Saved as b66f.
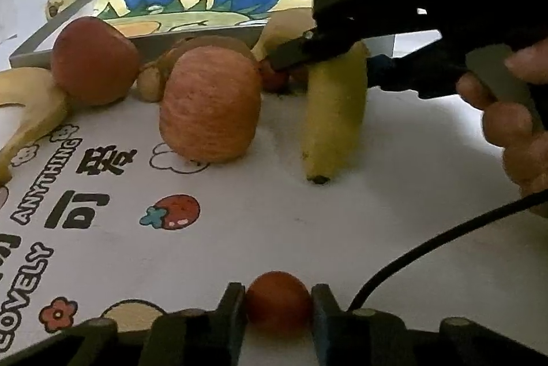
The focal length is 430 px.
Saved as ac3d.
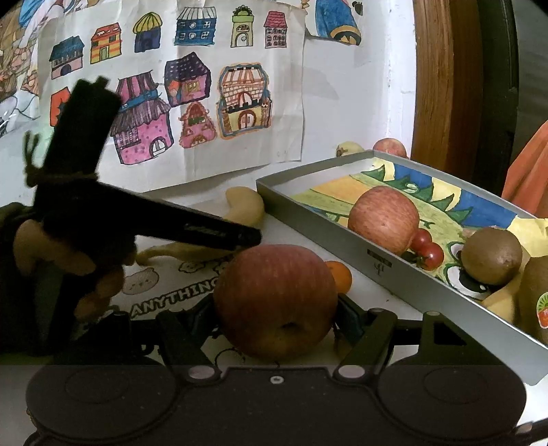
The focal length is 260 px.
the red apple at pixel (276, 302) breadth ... 6 cm.
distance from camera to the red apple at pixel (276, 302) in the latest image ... 10 cm.
